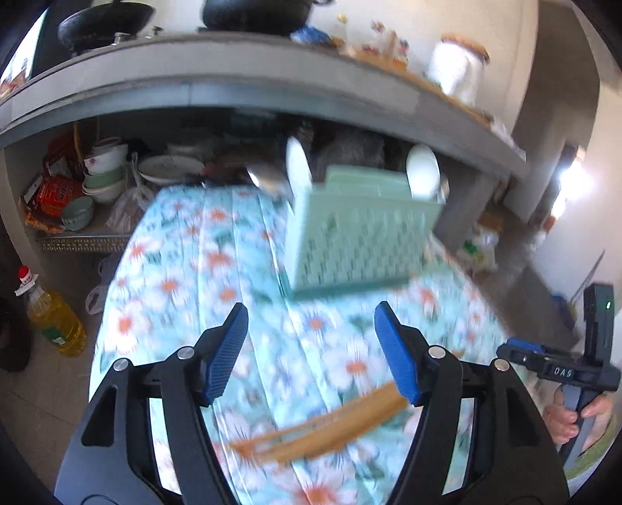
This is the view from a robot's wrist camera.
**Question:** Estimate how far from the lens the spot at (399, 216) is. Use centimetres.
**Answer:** It's 24.9 cm away.

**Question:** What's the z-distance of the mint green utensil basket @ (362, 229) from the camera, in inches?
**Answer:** I'd say 9.6 in.

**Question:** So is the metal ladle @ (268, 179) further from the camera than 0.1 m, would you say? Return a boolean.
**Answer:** True

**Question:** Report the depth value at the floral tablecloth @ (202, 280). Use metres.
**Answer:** The camera is 0.255 m from the floral tablecloth @ (202, 280).

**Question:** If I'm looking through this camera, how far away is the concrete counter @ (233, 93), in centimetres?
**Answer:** 30.2 cm, roughly.

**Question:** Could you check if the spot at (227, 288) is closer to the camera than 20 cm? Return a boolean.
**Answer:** False

